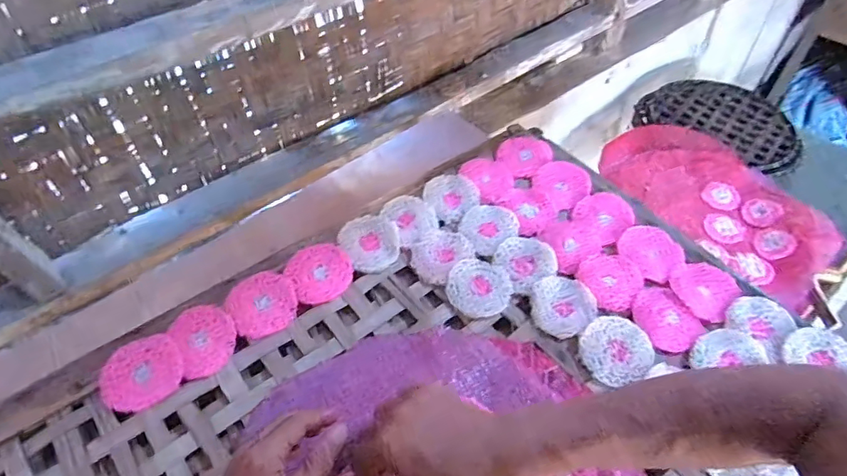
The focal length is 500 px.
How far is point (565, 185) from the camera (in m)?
0.69
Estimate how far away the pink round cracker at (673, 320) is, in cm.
57.1
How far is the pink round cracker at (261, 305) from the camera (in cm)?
57.7
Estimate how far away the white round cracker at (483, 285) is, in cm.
60.0
